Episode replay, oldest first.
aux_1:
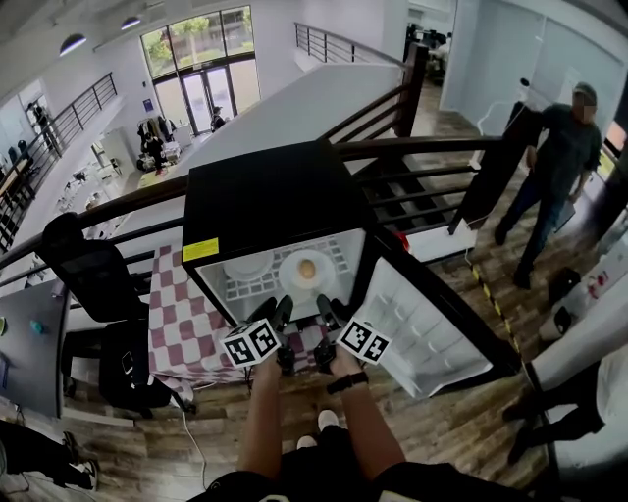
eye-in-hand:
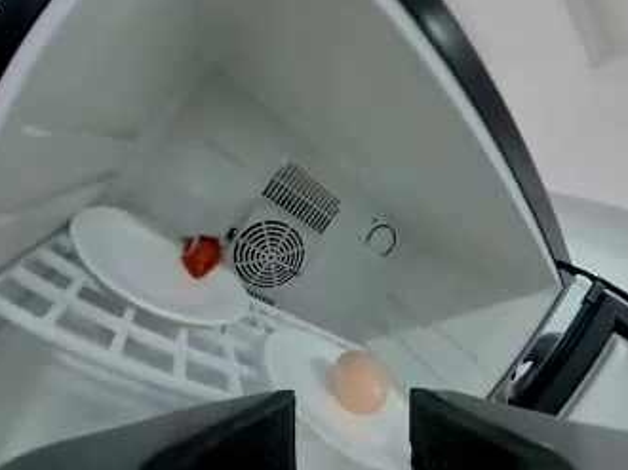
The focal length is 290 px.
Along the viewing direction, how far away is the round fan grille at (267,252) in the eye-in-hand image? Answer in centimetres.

30.6 cm

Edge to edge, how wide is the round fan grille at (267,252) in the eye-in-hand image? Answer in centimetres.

7.8 cm

